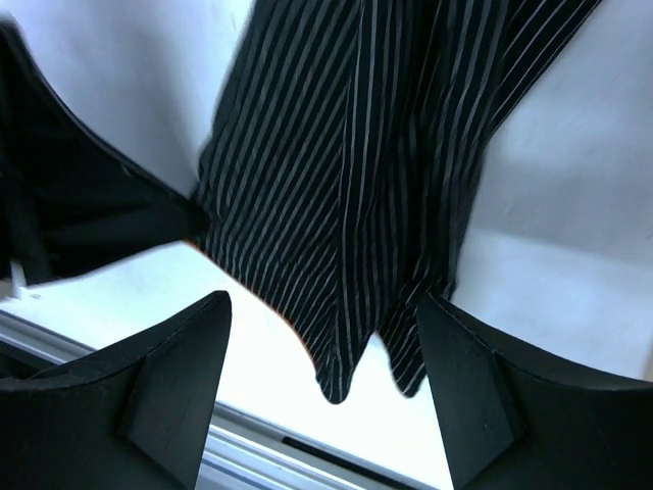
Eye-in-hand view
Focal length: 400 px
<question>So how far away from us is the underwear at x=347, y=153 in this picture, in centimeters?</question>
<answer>16.6 cm or so.</answer>
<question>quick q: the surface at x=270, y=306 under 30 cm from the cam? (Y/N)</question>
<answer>Y</answer>
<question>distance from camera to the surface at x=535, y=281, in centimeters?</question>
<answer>I'd estimate 17.8 cm.</answer>
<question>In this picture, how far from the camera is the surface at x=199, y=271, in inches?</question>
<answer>That's 9.7 in.</answer>
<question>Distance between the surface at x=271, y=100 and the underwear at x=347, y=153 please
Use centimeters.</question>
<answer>Straight line: 4.2 cm.</answer>
